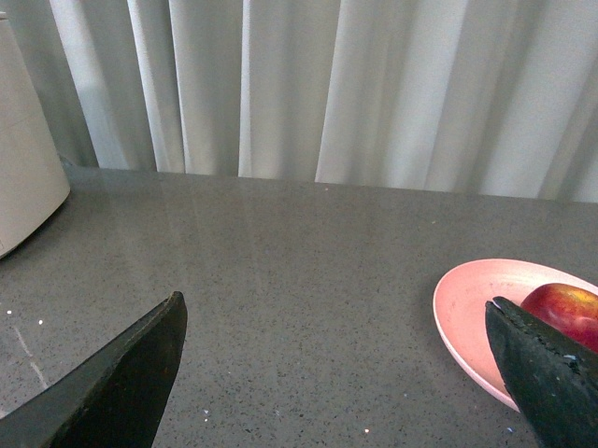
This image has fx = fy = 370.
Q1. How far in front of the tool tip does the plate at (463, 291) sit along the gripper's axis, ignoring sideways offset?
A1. ~0.277 metres

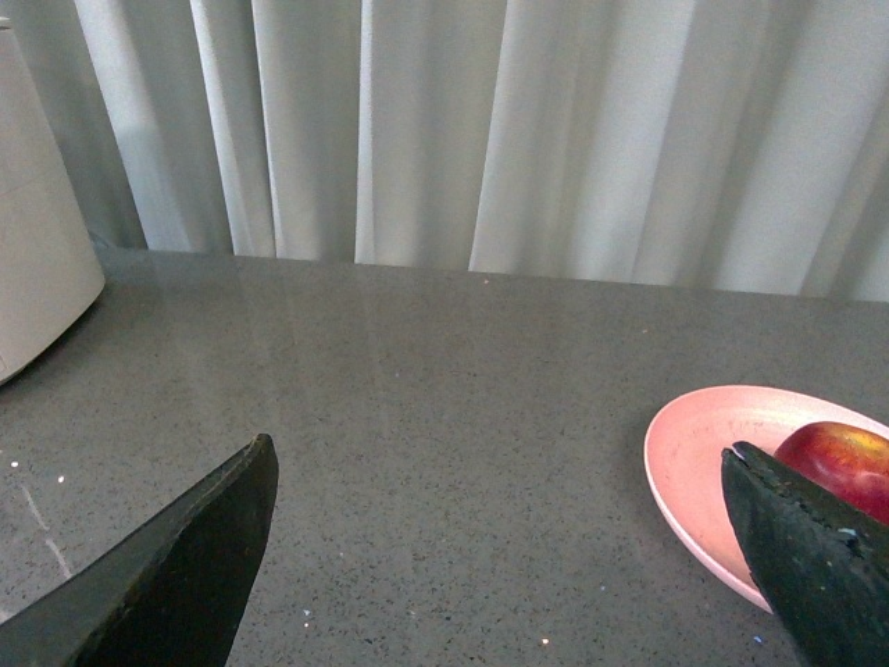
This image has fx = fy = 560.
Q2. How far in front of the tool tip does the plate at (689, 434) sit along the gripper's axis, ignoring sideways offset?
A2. ~0.277 metres

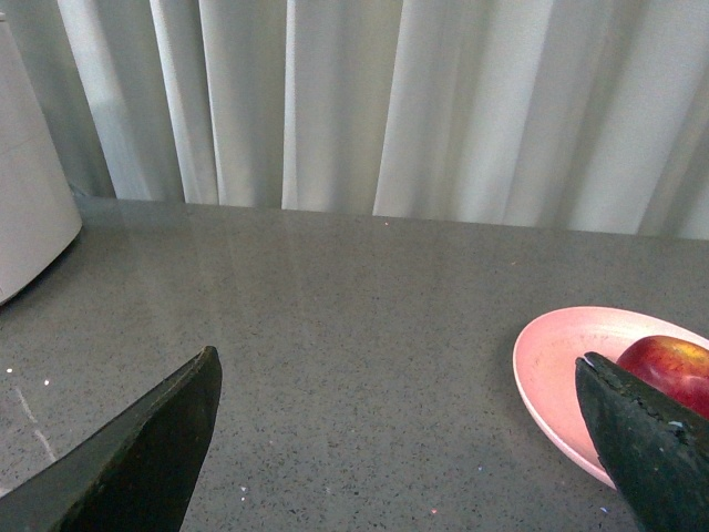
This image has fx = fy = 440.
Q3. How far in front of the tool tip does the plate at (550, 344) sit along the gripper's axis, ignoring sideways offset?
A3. ~0.280 metres

